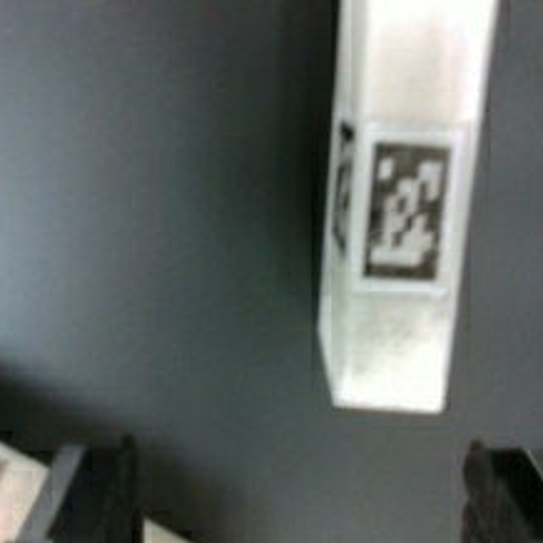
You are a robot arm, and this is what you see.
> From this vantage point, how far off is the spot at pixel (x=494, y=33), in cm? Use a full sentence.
The spot at pixel (x=494, y=33) has a depth from the camera of 12 centimetres.
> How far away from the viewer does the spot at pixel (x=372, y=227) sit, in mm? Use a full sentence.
Measured from the camera, the spot at pixel (x=372, y=227) is 101 millimetres away.
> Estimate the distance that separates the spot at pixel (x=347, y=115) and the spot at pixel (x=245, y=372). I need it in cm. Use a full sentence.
The distance of the spot at pixel (x=347, y=115) from the spot at pixel (x=245, y=372) is about 6 centimetres.
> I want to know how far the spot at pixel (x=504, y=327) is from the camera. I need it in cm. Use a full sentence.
The camera is separated from the spot at pixel (x=504, y=327) by 14 centimetres.
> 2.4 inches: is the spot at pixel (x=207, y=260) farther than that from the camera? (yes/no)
Yes
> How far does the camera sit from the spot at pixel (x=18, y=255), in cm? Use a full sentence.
Relative to the camera, the spot at pixel (x=18, y=255) sits at a depth of 13 centimetres.
